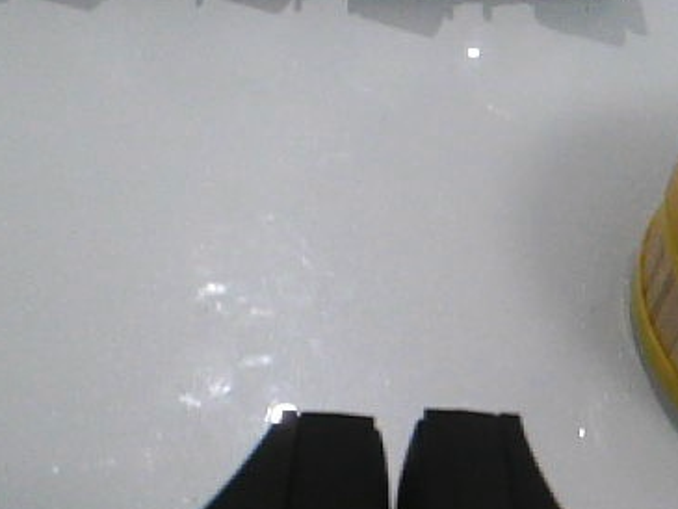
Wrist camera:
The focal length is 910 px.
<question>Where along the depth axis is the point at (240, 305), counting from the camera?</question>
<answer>42.4cm, roughly.</answer>
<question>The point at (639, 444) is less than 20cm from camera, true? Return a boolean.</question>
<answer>False</answer>
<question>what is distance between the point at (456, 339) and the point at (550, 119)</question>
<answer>I get 16.8cm.</answer>
